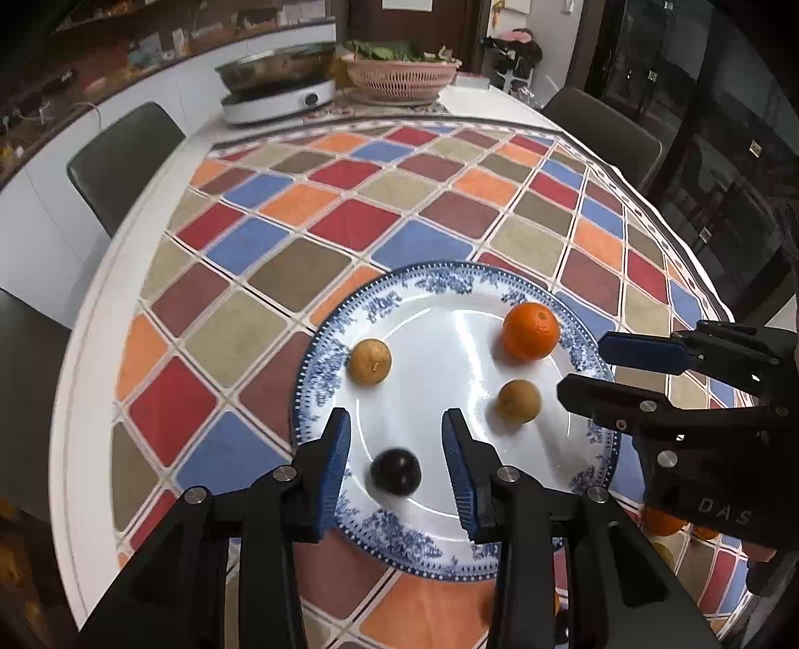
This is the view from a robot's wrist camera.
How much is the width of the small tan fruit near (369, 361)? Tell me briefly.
Close to 0.026 m.
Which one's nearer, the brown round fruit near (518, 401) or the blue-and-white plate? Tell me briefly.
Should be the brown round fruit.
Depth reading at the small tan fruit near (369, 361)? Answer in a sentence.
The depth is 0.179 m.
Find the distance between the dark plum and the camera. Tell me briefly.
0.147 m or so.
